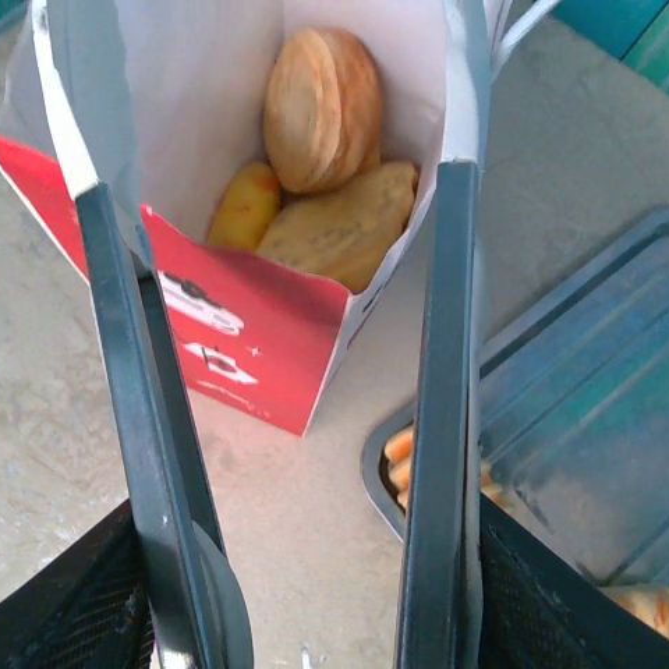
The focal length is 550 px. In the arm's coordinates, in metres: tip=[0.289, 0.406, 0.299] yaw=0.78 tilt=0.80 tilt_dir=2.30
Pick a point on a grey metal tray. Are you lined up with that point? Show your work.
Grey metal tray: at (611, 396)
Spot straight below the gripper: (284, 513)
Gap right in the picture ≈ 0.241 m
Gap up in the picture ≈ 0.081 m
Picture right, in the arm's axes = (cos(yaw), sin(yaw)) = (cos(0.78), sin(0.78)) = (0.711, 0.703)
Picture up, in the arm's axes = (-sin(yaw), cos(yaw)) = (-0.703, 0.711)
Move = gap right × picture right + gap up × picture up = 0.241 × (0.711, 0.703) + 0.081 × (-0.703, 0.711) = (0.114, 0.227) m
New position = tip + move = (0.289, 0.406) + (0.114, 0.227) = (0.403, 0.633) m
Length of the move = √(0.114² + 0.227²) = 0.254 m
Lined up (within 0.02 m)? 0.254 ≥ 0.02, so no
